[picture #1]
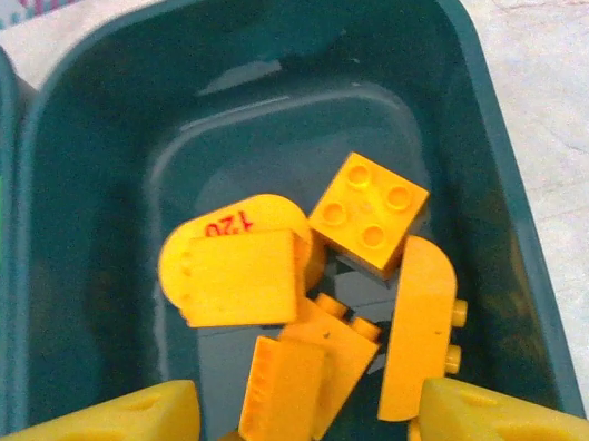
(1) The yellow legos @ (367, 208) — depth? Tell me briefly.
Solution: Depth: 152 mm.
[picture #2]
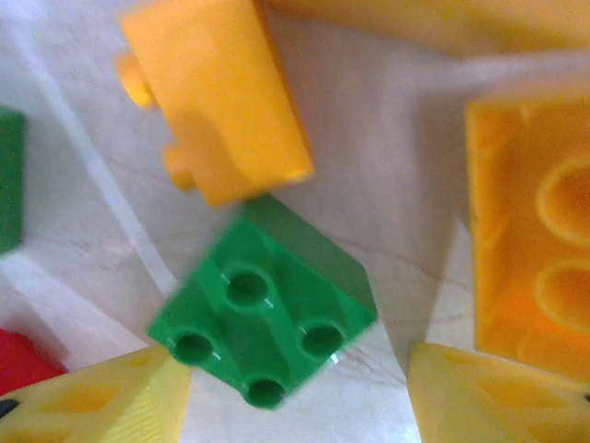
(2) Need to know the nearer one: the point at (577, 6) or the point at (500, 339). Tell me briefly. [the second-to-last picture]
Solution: It looks like the point at (500, 339) is nearer.
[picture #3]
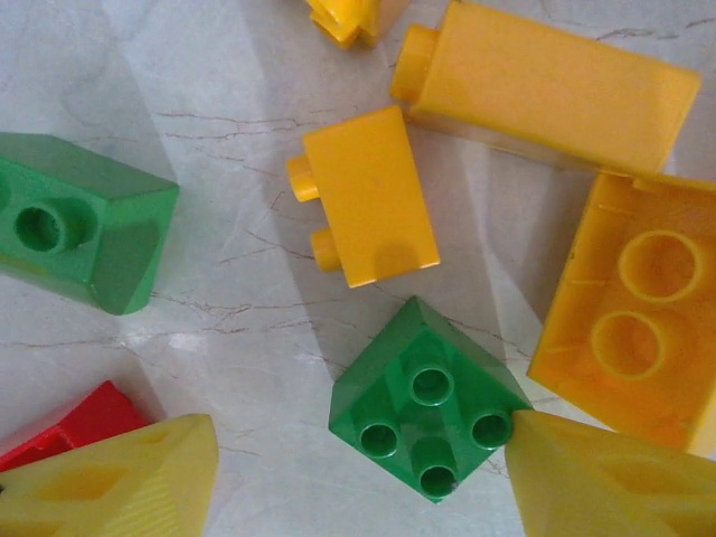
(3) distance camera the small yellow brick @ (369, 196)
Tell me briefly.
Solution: The small yellow brick @ (369, 196) sits about 84 mm away.
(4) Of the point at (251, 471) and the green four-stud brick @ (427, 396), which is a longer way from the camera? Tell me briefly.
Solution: Looks like the point at (251, 471).
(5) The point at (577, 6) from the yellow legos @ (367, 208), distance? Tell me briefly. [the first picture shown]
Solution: Close to 143 mm.
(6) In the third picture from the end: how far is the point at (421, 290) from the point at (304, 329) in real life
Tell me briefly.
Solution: About 43 mm, straight-line.
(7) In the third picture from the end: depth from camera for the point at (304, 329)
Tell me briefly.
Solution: Approximately 155 mm.
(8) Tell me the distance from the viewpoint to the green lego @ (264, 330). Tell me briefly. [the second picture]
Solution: That's 66 mm.
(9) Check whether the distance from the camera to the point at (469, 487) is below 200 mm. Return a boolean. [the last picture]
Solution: True
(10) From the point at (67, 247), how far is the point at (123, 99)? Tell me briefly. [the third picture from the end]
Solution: Roughly 68 mm in a straight line.
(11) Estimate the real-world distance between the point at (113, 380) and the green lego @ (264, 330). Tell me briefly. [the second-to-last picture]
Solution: 32 mm or so.
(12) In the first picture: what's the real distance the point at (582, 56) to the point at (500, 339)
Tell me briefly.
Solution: That's roughly 134 mm.
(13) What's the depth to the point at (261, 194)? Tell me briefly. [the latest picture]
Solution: The point at (261, 194) sits about 100 mm away.
